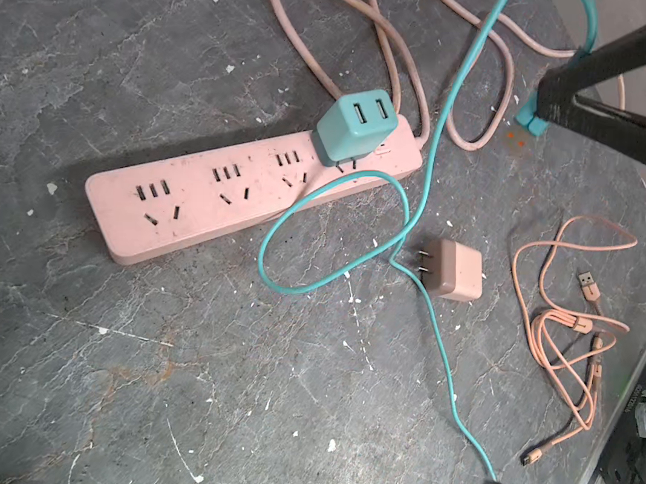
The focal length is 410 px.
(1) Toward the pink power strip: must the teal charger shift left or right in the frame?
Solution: Left.
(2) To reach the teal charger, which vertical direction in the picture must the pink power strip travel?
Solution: Up.
